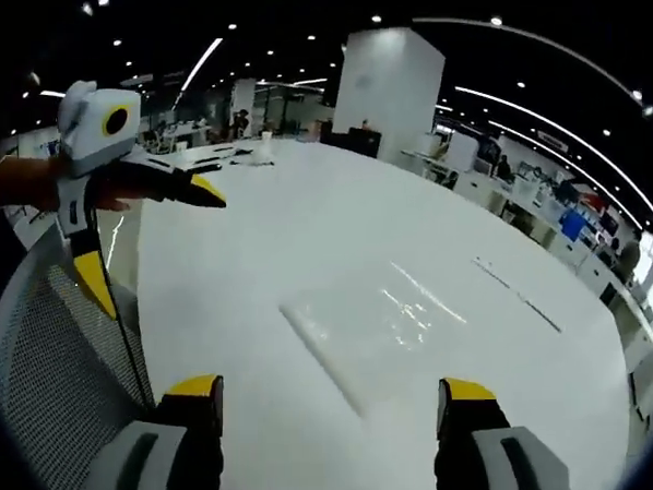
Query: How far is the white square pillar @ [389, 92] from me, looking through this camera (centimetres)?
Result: 207.1 cm.
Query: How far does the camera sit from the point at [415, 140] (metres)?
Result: 2.430 m.
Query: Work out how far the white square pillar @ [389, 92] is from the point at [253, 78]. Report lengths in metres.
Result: 4.232 m.
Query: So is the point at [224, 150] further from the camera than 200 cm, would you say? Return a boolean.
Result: False
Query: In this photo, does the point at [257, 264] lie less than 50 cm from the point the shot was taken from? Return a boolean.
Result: True
